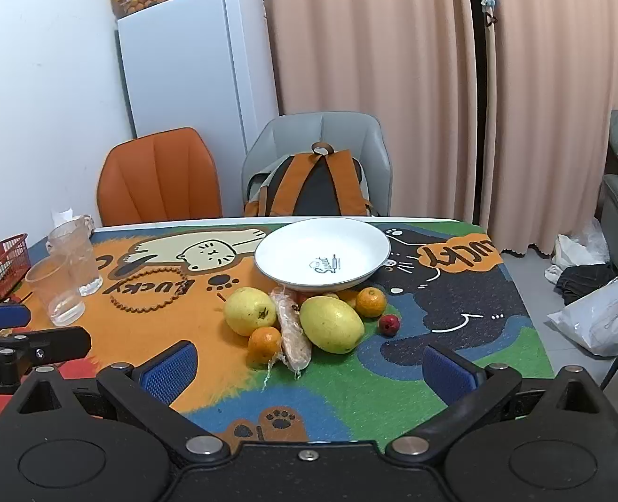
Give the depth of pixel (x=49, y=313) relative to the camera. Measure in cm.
45.3 cm
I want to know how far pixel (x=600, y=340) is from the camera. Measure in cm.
105.4 cm
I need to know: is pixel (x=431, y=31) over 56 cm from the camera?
yes
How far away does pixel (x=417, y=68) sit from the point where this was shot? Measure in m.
1.408 m
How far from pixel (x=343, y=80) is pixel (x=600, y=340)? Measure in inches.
65.1 in
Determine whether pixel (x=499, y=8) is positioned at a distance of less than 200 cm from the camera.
yes
